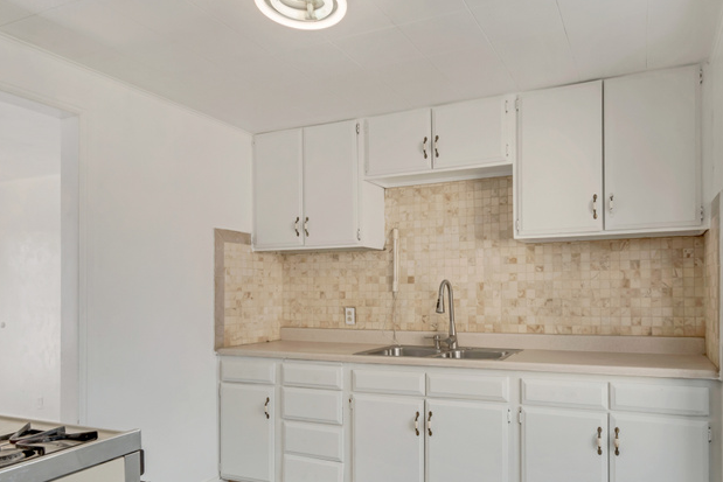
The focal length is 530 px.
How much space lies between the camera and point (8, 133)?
3.85m

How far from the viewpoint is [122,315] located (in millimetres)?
2762

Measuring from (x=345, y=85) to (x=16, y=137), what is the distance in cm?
249

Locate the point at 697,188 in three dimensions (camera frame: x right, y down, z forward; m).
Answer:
(1.55, -0.24, 2.34)

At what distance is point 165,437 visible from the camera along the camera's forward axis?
2912mm

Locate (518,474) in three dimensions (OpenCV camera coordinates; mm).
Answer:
(750, 1114, 2384)

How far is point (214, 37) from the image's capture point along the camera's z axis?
2.35 m

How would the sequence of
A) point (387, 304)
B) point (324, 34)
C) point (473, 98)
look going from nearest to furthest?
point (324, 34) < point (473, 98) < point (387, 304)

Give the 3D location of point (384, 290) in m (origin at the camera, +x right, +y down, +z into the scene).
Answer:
(0.17, 0.33, 3.47)

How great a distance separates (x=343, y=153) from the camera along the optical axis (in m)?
3.32

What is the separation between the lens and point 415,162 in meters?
3.07

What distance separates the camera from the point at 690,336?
2538 millimetres

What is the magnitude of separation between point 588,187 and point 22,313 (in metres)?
4.90

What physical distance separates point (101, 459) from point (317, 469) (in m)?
1.95

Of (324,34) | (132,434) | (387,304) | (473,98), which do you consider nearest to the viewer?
(132,434)

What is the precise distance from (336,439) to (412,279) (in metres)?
1.09

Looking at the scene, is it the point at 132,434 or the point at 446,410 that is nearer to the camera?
the point at 132,434

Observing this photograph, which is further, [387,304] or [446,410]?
[387,304]

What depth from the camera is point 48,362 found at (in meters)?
4.82

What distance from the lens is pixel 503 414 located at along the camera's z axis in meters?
2.43

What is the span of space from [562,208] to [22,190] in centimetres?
478

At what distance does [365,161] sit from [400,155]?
24cm

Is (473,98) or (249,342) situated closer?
(473,98)
